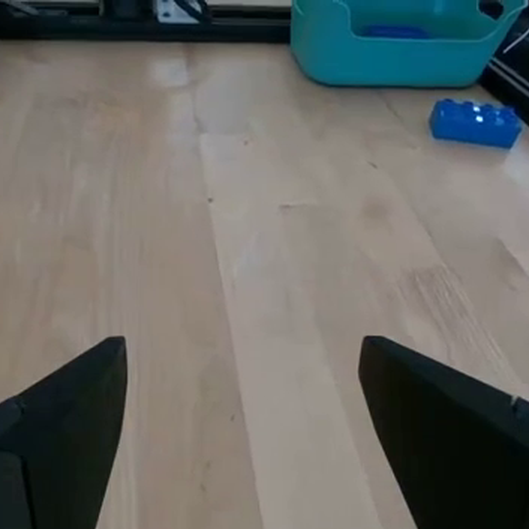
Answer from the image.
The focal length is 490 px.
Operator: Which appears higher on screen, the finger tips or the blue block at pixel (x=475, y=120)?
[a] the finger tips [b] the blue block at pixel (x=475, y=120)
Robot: [b] the blue block at pixel (x=475, y=120)
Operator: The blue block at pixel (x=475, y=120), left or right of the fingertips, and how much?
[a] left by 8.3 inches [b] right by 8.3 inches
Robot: [b] right by 8.3 inches
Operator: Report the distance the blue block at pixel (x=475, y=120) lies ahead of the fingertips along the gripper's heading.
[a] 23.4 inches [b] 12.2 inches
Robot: [b] 12.2 inches
